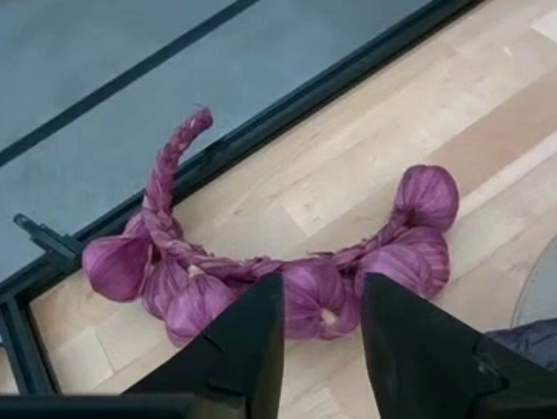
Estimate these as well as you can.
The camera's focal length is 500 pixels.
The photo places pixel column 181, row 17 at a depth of 2.06 metres.
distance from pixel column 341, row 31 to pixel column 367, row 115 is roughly 1.49 metres
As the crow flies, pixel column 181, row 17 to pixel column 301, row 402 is 1.99 metres.
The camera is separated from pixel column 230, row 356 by 0.07 metres.
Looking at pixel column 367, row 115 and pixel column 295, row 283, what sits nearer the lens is pixel column 295, row 283.
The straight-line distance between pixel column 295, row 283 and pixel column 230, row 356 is 0.22 metres.
